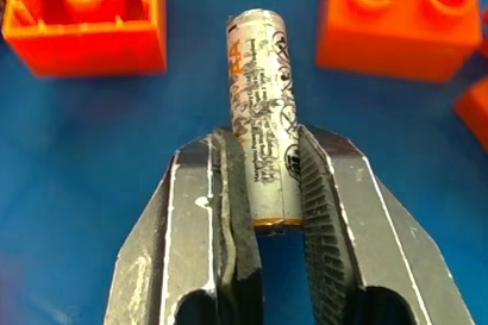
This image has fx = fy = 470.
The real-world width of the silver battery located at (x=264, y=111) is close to 1.3 centimeters.
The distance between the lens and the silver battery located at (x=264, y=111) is 9.7 centimeters.
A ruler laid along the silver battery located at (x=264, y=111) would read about 4.7 centimeters.
